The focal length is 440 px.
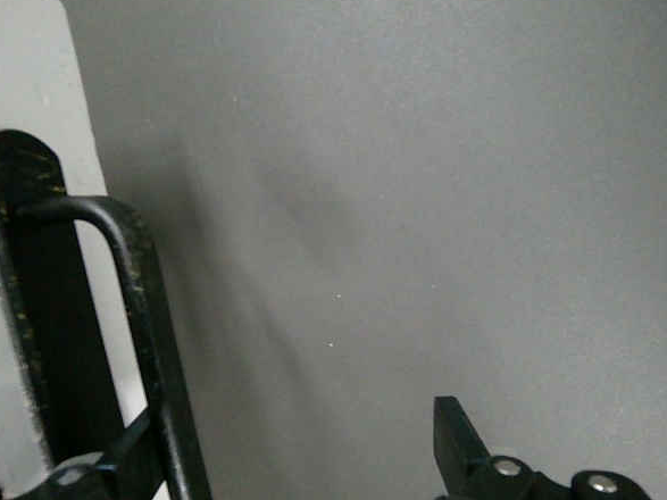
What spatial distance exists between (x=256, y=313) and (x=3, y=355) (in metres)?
0.168

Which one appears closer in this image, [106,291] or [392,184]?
[106,291]

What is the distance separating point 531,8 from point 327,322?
0.213 meters

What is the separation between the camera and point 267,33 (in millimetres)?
264

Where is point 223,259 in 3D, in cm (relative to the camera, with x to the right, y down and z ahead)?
(-7.2, 0.6, 28.7)

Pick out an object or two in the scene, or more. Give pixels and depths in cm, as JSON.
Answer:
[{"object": "white drawer panel", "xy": [26, 86], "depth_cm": 14.4}, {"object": "black handle", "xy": [140, 301], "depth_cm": 11.7}]

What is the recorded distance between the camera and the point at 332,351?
0.283 metres

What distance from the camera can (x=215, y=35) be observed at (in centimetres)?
26.9

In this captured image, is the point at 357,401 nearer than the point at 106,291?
No

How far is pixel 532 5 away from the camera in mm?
240

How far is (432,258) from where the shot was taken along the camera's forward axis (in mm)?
265

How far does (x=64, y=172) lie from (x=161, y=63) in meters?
0.156

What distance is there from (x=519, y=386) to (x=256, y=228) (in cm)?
19.1

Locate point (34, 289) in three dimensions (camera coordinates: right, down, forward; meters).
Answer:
(-0.090, 0.012, 0.132)

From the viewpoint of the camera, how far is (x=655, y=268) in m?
0.247

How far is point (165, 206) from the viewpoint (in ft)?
0.947

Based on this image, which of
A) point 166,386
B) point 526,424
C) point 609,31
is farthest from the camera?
point 526,424

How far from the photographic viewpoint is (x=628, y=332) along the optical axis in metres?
0.253
